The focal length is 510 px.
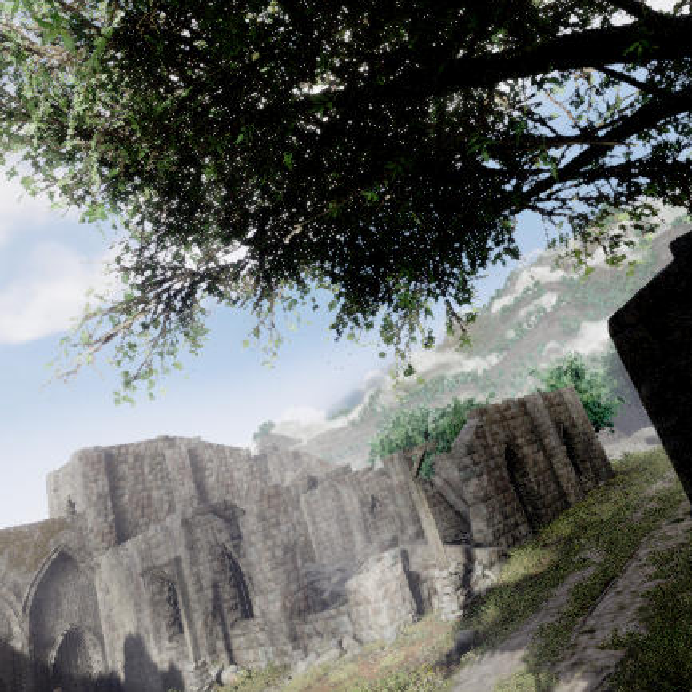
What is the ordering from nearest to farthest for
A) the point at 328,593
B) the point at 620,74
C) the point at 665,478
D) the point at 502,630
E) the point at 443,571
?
the point at 620,74, the point at 502,630, the point at 443,571, the point at 665,478, the point at 328,593

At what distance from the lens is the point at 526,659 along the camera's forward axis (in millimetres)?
9521

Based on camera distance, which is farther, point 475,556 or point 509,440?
point 509,440

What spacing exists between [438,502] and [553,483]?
26.4 ft

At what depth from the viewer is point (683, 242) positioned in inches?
181

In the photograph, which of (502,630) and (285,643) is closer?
(502,630)

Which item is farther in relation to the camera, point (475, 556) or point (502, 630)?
point (475, 556)

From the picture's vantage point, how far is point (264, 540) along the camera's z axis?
18510 mm

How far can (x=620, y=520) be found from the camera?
17.4 m

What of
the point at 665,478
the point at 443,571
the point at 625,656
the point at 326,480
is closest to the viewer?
the point at 625,656

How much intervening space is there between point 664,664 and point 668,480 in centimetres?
1661

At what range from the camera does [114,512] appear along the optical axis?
30768 mm

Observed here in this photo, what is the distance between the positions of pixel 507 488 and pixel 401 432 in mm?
29894

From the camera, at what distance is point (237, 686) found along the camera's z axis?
55.6 ft

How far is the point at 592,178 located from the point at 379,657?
529 inches

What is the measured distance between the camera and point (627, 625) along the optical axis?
29.2 ft

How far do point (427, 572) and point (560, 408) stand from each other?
14.6m

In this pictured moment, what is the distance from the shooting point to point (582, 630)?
9859 mm

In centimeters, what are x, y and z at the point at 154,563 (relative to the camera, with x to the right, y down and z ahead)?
(-872, 1006, 2482)

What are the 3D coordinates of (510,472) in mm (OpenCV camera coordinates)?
(7862, 5970, 23776)

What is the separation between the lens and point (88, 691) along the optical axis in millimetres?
26628

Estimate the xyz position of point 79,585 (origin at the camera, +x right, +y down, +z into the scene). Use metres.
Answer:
(-13.63, 12.41, 28.11)

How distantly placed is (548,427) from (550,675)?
19.1m
